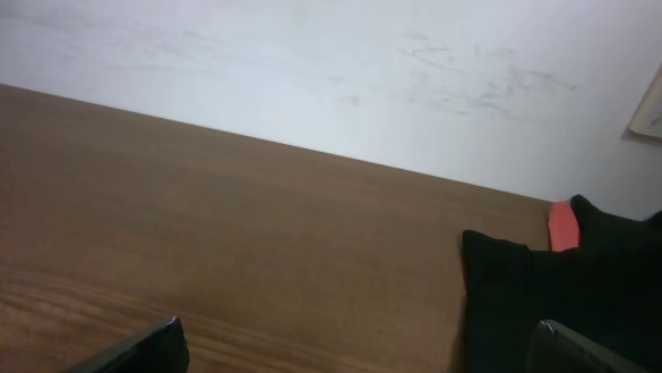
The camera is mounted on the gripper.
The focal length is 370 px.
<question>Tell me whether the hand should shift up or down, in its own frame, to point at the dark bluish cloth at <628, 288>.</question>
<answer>down</answer>
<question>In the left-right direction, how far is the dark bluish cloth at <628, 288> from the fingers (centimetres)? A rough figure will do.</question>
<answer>30 cm to the right</answer>
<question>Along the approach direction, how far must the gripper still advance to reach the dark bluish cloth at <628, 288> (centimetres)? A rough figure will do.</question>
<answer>approximately 26 cm</answer>
